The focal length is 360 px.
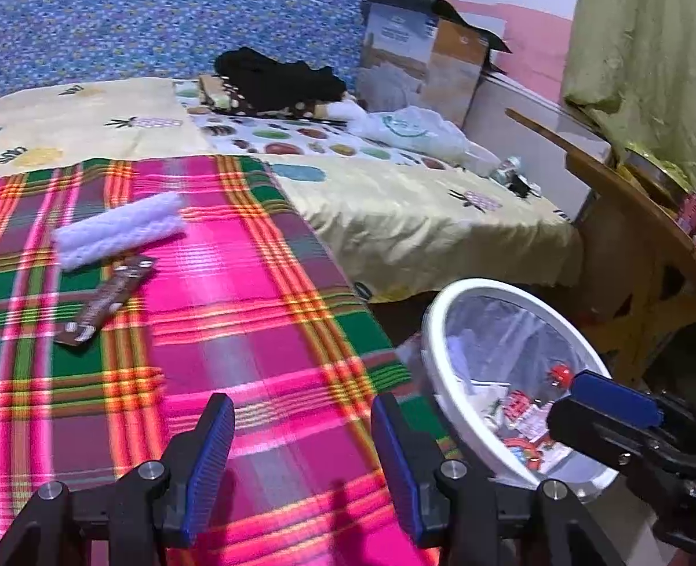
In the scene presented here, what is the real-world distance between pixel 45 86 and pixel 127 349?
52.30 inches

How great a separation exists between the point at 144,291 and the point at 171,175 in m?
0.191

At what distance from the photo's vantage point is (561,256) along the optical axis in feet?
3.046

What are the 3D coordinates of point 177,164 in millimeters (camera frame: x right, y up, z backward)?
(-194, 142, -367)

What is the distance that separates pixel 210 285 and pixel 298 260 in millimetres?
81

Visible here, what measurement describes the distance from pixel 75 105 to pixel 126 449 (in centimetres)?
107.3

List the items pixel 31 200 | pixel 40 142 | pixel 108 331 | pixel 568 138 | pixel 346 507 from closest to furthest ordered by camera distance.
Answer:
pixel 346 507, pixel 108 331, pixel 31 200, pixel 40 142, pixel 568 138

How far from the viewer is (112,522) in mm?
48

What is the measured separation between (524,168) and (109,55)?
154.1 centimetres

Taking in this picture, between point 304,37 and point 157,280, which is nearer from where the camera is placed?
point 157,280

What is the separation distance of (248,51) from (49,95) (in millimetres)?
678

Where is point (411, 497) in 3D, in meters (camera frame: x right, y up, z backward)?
(0.016, -0.048, -0.070)

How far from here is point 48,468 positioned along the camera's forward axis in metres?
0.107

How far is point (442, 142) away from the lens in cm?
101.5

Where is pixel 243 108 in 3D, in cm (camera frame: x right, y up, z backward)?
(-28.0, 49.9, -89.4)

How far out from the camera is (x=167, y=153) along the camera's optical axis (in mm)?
574

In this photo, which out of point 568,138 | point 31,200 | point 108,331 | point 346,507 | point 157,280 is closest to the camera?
point 346,507

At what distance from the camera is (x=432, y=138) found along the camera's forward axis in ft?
3.286

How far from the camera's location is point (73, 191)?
0.912 ft

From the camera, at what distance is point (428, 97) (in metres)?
1.116

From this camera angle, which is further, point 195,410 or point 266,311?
point 266,311

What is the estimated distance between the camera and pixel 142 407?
15.4cm

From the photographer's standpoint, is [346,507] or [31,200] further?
[31,200]
